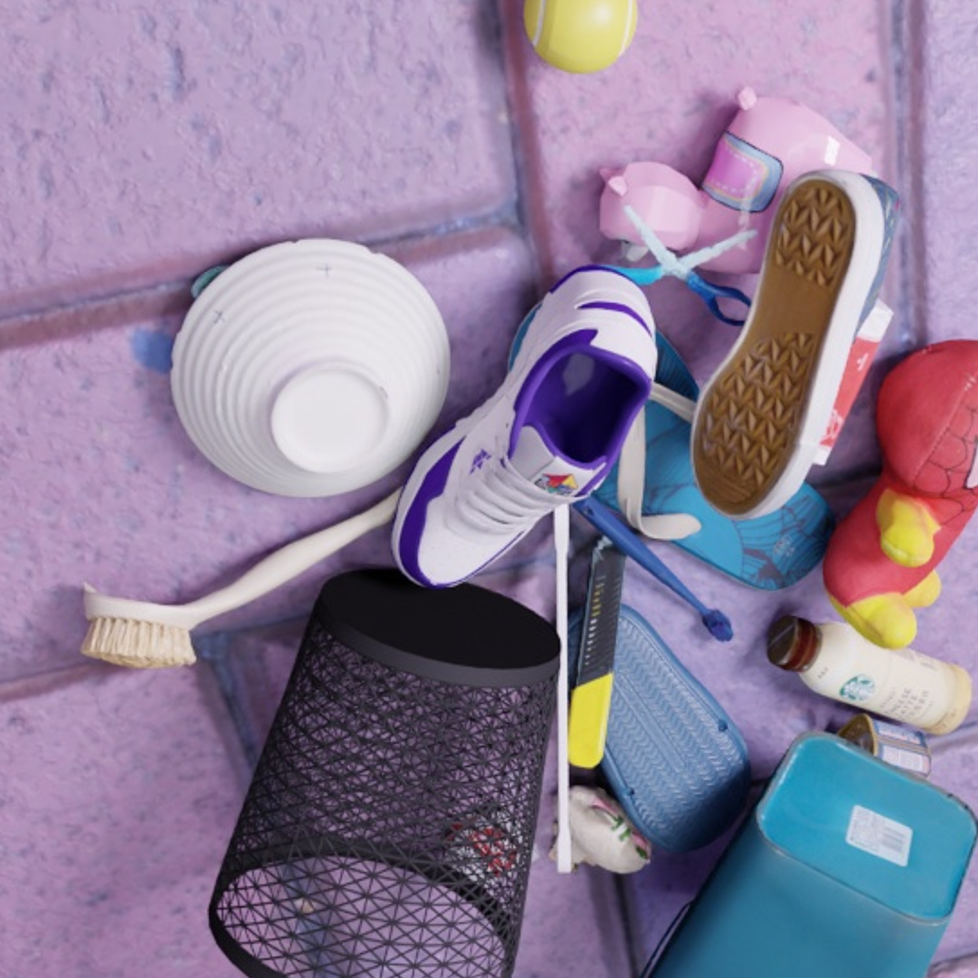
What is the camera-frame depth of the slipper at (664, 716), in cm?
122.4
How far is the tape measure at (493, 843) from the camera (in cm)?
126.9
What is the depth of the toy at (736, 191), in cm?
102.7
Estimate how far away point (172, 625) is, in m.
1.06
